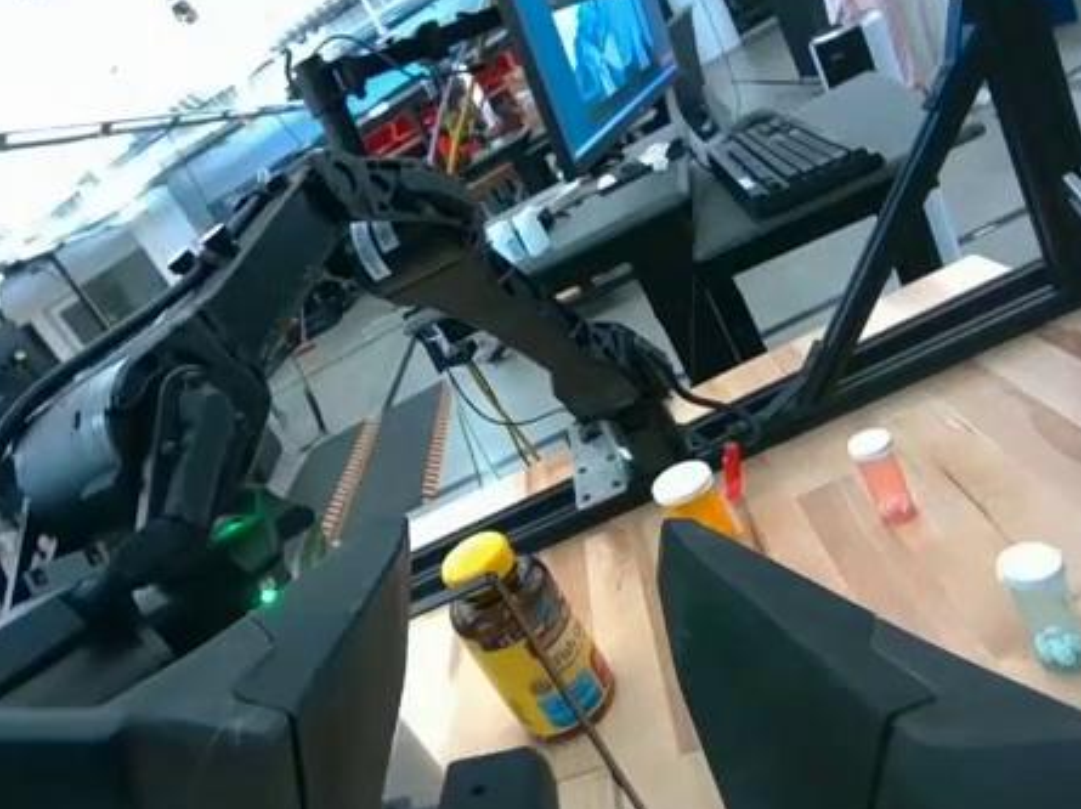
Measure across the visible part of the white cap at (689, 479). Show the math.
Actual span ≈ 4.6 cm
Edge pixels: (653, 497), (710, 469)
Span in the image = sqrt((710 - 653)^2 + (497 - 469)^2) = 64 px
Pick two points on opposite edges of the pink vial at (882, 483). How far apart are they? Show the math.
Actual span ≈ 6.6 cm
Edge pixels: (865, 430), (896, 522)
Span in the image = sqrt((896 - 865)^2 + (522 - 430)^2) = 97 px
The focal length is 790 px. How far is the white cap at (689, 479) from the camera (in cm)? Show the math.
Distance = focal length * actual span / span in the image = 790 * 4.6 / 64 = 56.8 cm
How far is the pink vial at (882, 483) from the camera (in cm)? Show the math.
Distance = focal length * actual span / span in the image = 790 * 6.6 / 97 = 53.8 cm
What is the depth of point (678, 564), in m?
0.10
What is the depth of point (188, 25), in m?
4.36
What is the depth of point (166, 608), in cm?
25.6
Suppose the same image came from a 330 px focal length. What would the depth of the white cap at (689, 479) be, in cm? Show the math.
Distance = focal length * actual span / span in the image = 330 * 4.6 / 64 = 23.7 cm
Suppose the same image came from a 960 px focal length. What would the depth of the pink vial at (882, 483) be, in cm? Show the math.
Distance = focal length * actual span / span in the image = 960 * 6.6 / 97 = 65.3 cm
